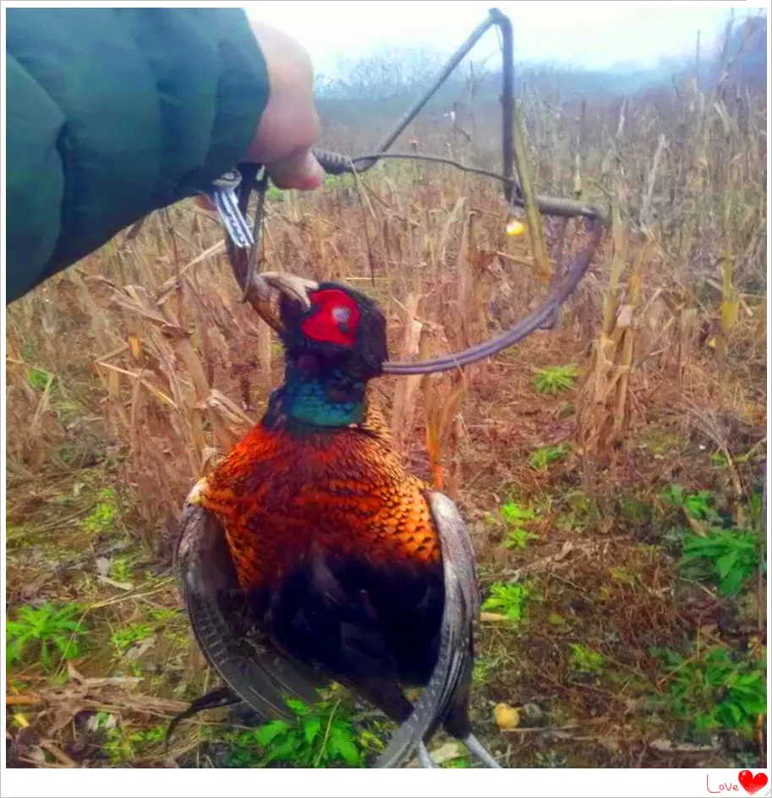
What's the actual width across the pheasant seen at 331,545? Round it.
8 in.
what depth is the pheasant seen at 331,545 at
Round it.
30 in.
